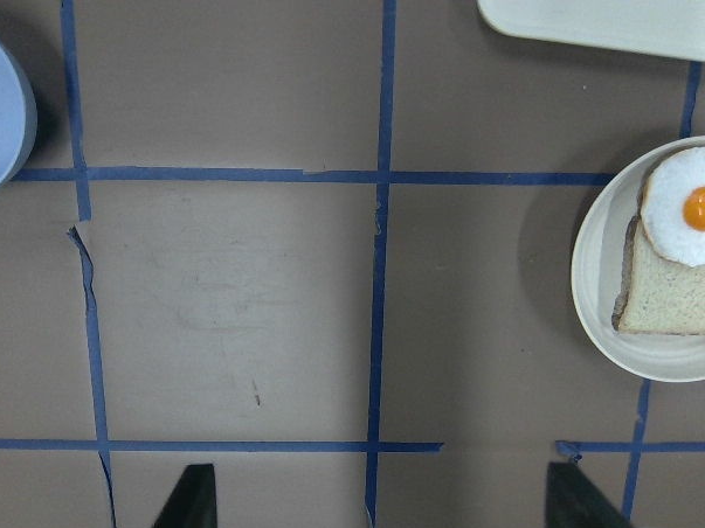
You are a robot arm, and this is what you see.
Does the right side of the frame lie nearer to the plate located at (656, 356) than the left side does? yes
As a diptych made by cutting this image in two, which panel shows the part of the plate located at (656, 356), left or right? right
